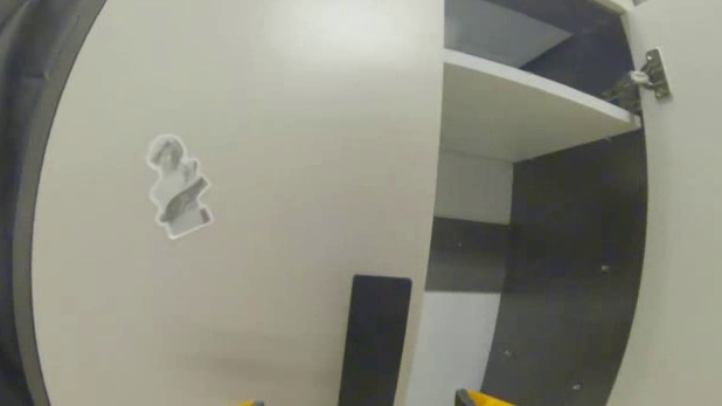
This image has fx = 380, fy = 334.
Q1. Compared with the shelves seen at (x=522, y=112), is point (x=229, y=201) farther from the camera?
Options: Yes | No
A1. No

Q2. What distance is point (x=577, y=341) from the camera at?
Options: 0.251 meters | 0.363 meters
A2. 0.363 meters

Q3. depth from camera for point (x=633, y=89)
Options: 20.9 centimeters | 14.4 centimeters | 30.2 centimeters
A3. 30.2 centimeters

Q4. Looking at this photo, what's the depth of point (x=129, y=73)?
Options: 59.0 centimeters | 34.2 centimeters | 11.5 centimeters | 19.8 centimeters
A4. 19.8 centimeters

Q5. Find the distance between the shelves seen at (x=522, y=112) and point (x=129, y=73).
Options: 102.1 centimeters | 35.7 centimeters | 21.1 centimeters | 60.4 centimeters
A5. 35.7 centimeters

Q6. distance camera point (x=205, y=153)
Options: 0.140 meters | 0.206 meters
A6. 0.206 meters

